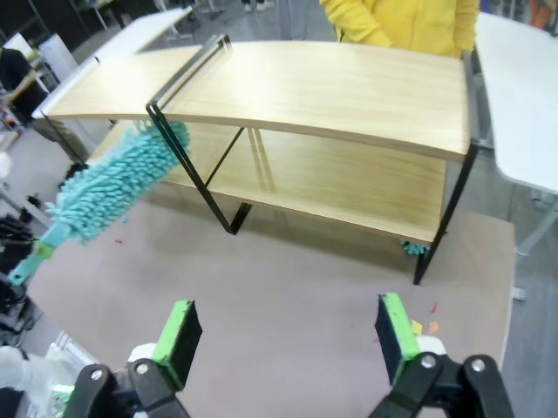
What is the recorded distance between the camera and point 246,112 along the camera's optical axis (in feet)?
1.213

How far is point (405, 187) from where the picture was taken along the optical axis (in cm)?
47.5

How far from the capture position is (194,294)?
2.059ft

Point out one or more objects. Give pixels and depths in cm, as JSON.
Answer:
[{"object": "shelves", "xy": [349, 87], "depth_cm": 35.8}]

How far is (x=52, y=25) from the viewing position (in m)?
2.919

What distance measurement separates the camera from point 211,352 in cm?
55.5

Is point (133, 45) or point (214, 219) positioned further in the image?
point (133, 45)

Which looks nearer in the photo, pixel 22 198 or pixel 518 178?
pixel 518 178

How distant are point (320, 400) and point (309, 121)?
43.9cm

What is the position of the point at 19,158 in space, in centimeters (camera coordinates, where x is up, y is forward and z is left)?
(66.1, 276.7, 305.8)

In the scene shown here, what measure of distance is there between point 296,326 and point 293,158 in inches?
11.98

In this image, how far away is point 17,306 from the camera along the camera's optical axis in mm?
1617

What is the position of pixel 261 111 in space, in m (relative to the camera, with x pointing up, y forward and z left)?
(0.125, 0.365, 0.021)

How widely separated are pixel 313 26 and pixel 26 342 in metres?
3.589

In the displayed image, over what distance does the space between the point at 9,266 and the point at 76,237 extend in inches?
5.08

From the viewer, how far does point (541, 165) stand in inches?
23.33

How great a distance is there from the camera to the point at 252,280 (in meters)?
0.620

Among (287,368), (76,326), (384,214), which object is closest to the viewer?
(384,214)
